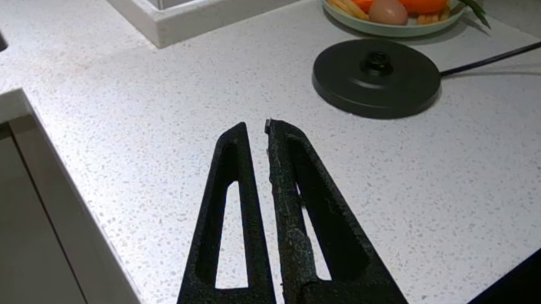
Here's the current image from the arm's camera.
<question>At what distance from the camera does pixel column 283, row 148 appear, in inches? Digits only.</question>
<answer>4.9</answer>
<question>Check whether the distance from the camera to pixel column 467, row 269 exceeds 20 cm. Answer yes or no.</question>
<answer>yes</answer>
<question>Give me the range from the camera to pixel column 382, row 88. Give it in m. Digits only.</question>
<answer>0.547</answer>
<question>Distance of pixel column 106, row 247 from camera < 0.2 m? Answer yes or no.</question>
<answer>no</answer>
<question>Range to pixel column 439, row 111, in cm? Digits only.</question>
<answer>54.4</answer>
